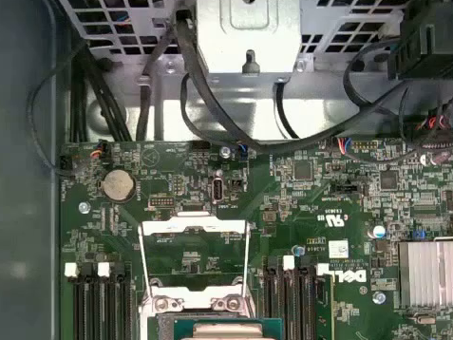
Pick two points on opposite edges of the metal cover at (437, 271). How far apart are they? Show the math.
Real size: about 4.1 cm
Endpoints: (437, 242), (438, 305)
Size in the image = sqrt((438 - 437)^2 + (305 - 242)^2) = 63 px
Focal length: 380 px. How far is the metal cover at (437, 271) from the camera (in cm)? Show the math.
Depth = focal length * real size / size in the image = 380 * 4.1 / 63 = 24.7 cm
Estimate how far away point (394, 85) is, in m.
0.27
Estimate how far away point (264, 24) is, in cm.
17.6
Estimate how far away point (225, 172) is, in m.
0.25
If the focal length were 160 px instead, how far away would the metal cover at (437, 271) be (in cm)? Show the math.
Depth = focal length * real size / size in the image = 160 * 4.1 / 63 = 10.4 cm
